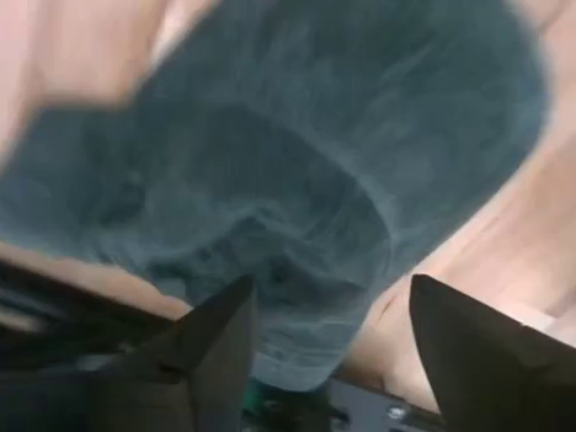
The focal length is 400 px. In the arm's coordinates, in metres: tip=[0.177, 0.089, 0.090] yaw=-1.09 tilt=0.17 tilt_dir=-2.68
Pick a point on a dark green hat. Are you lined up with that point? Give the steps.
Dark green hat: pixel (277, 160)
Where the gripper would land: (328, 204)
Offset right in the picture ≈ -0.019 m
Offset up in the picture ≈ 0.016 m
Picture right, in the arm's axes = (cos(yaw), sin(yaw)) = (cos(-1.09), sin(-1.09)) = (0.462, -0.887)
Picture up, in the arm's axes = (-sin(yaw), cos(yaw)) = (0.887, 0.462)
Move = offset right × picture right + offset up × picture up = -0.019 × (0.462, -0.887) + 0.016 × (0.887, 0.462) = (0.005, 0.024) m
Goal = tip + move = (0.177, 0.089) + (0.005, 0.024) = (0.182, 0.113) m
Length of the move = √(0.005² + 0.024²) = 0.025 m
Lined up (within 0.02 m)? 0.025 ≥ 0.02, so no
